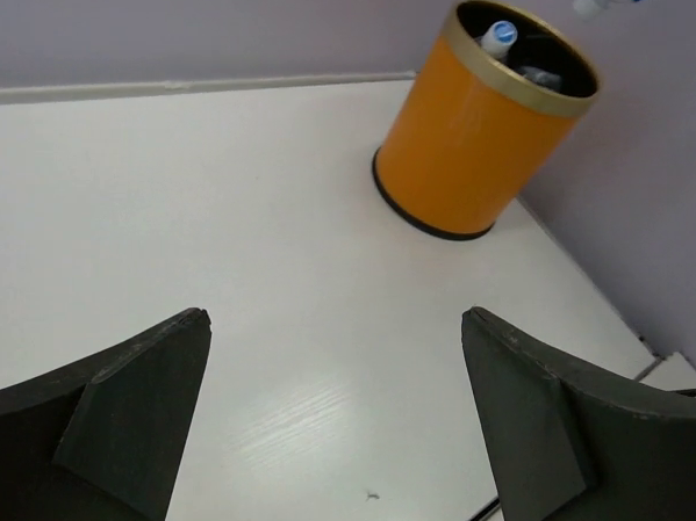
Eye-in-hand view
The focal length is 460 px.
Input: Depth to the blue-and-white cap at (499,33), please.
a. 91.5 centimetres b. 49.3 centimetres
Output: b
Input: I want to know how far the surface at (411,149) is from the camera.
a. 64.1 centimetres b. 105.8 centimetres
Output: a
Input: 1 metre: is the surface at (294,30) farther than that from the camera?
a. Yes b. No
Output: b
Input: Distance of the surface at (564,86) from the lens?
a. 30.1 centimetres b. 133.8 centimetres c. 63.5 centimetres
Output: c
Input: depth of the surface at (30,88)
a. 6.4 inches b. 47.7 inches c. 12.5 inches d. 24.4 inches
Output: d
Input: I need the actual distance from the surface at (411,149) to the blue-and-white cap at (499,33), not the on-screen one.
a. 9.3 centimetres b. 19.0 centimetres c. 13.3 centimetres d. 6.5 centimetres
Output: b
